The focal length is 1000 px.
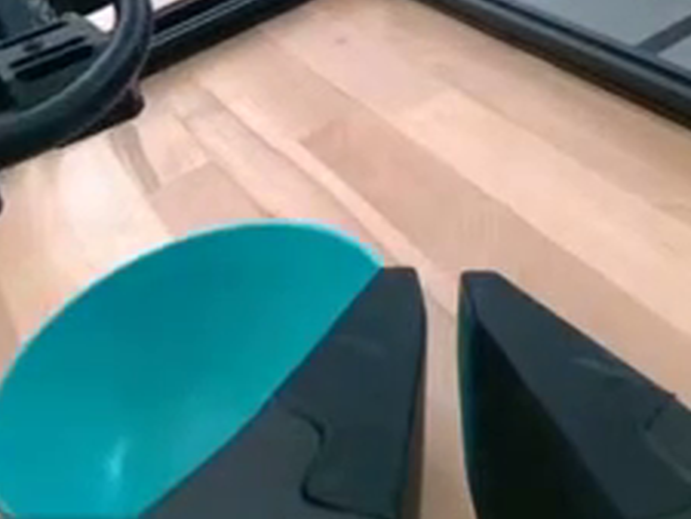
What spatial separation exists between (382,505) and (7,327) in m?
0.483

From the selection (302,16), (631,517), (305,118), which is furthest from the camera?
(302,16)

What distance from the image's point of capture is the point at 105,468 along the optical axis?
0.369m

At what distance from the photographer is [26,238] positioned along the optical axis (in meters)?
0.580

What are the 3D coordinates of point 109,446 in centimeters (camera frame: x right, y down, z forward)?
(-8.6, 6.7, 37.3)

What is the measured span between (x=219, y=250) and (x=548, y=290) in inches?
5.46

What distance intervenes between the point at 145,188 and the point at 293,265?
0.232 m

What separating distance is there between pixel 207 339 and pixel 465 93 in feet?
0.827

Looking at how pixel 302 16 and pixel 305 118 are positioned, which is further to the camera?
pixel 302 16

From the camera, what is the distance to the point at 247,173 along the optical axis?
0.571m

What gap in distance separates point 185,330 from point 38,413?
65 millimetres

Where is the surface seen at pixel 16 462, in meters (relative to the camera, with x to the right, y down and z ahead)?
(-0.107, 0.065, 0.334)

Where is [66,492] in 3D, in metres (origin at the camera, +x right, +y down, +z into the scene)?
(-0.095, 0.079, 0.349)

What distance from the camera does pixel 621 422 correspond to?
0.072 m

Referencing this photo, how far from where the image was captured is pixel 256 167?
0.571 metres

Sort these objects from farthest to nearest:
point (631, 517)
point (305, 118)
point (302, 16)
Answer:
point (302, 16) → point (305, 118) → point (631, 517)

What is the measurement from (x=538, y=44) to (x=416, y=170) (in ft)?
0.426

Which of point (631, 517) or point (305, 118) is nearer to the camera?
point (631, 517)

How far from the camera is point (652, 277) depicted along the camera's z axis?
1.332 ft

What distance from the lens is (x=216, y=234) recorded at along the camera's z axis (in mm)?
386

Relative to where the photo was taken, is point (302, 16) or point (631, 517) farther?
point (302, 16)

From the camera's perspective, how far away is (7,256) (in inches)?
22.41

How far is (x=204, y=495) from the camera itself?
0.206 feet
